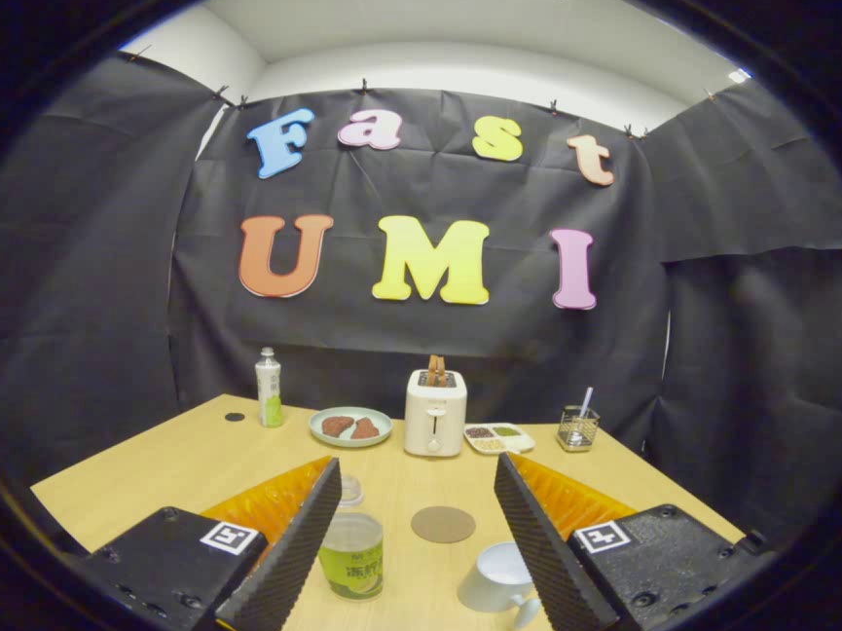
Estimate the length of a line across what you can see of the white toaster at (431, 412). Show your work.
Physical size ≈ 11.6 cm
Edges: (405, 411), (464, 415)
Apparent size = √((464 − 405)² + (415 − 411)²) = 59 px
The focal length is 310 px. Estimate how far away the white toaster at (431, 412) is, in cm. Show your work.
Depth = focal length × physical size ÷ apparent size = 310 × 11.6 ÷ 59 = 60.9 cm
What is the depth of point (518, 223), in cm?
89.4
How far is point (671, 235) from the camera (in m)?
0.814
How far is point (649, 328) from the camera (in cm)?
89.7
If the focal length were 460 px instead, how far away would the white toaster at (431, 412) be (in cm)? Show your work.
Depth = focal length × physical size ÷ apparent size = 460 × 11.6 ÷ 59 = 90.4 cm
